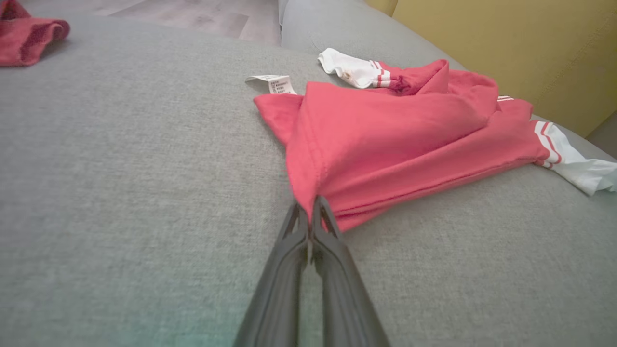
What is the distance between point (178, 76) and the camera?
192mm

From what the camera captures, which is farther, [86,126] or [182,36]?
[182,36]

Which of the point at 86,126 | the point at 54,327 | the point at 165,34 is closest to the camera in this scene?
the point at 54,327

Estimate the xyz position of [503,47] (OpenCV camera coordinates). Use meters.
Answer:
(0.576, -0.406, 0.668)

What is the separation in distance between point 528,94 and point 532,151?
1.871 ft

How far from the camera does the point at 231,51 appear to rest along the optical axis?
10.36 inches

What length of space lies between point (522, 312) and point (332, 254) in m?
0.134

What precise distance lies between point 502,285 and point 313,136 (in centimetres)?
14.1

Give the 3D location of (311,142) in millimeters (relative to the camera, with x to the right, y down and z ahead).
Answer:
(1, -25, 138)

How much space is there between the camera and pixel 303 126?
14.9 cm

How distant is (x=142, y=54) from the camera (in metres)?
0.210

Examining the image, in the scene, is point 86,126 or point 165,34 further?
point 165,34

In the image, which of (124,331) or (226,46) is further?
(226,46)

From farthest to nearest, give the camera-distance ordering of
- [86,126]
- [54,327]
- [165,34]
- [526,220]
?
[165,34], [526,220], [86,126], [54,327]

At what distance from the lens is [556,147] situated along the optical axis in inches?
9.22

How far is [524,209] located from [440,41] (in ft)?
3.371

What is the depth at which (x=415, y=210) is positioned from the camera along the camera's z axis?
152 mm

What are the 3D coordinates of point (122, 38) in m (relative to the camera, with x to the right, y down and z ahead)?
(-0.190, -0.149, 0.230)

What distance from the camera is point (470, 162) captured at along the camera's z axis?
0.182 meters

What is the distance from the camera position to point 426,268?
12.8 centimetres

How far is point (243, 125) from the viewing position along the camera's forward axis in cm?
16.6

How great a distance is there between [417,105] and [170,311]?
197 mm

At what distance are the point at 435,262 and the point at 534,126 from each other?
0.822 ft
